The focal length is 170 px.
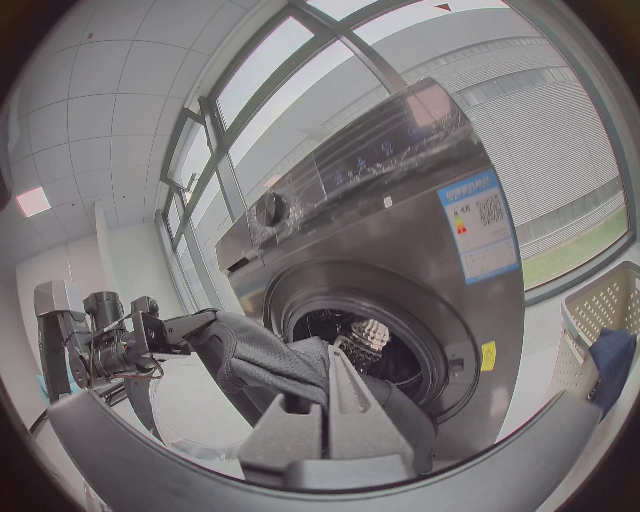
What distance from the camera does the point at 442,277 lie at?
172 millimetres

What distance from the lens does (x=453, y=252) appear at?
0.159 m

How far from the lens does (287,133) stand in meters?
1.085

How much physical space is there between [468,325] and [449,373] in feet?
0.332

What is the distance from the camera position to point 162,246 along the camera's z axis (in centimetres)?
286.3

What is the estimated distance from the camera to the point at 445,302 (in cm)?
17.7

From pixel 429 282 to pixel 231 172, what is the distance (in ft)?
5.882

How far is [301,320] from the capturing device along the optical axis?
0.365 m

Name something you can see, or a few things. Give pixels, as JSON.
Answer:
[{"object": "laundry basket", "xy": [594, 310]}, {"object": "blue garment", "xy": [609, 360]}]

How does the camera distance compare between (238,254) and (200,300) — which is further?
(200,300)

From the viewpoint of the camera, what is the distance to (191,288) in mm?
2996

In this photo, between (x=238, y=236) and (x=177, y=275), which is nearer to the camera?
(x=238, y=236)

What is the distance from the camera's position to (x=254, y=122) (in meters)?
1.210

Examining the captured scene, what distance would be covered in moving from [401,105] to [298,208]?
0.605 ft

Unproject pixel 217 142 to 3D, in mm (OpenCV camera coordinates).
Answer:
(-1060, -1165, 1414)

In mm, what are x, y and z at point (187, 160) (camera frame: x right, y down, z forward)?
(-1974, -1409, 1971)

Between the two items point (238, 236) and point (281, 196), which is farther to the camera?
point (238, 236)

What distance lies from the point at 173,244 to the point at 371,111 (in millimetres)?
4184
